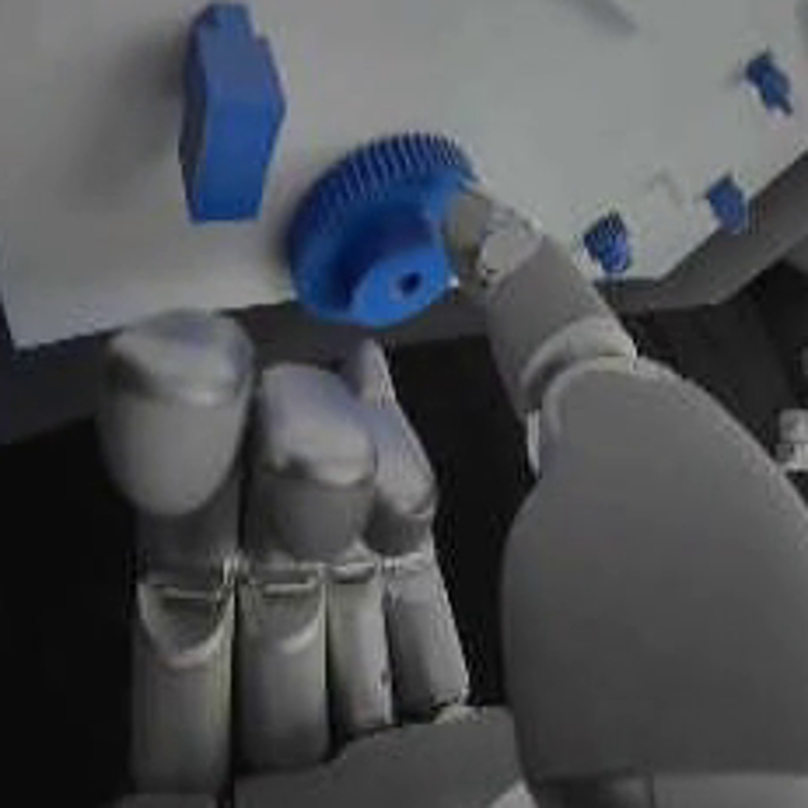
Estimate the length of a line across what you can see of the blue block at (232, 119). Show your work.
Actual size: about 3.2 cm
Endpoints: (228, 223), (237, 6)
Size in the image = sqrt((237 - 228)^2 + (223 - 6)^2) = 217 px
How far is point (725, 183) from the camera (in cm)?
23.2
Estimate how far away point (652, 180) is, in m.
0.201
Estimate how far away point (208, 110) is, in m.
0.055
